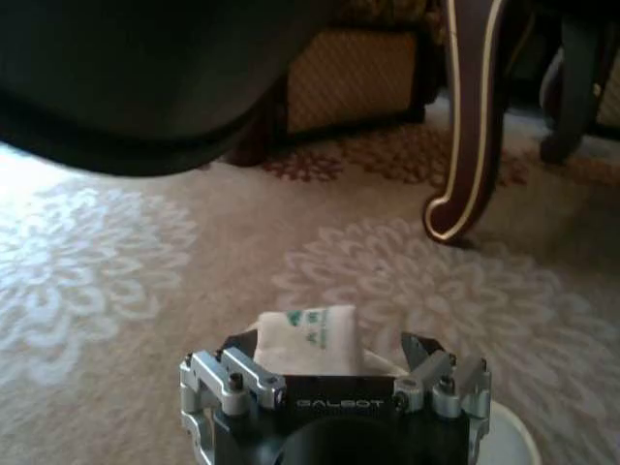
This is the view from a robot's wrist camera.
Query: Which of these two is further from the camera: the spot at pixel <428, 201>, the white slipper at <307, 340>? Format: JSON
Result: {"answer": "spot at pixel <428, 201>"}
Query: Give the depth of the spot at pixel <341, 283> relative to the camera. (in mm) Format: JSON
Result: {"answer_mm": 435}
Query: Estimate the real-world distance between the spot at pixel <428, 201> and the white slipper at <307, 340>. (in mm) Format: JSON
Result: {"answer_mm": 357}
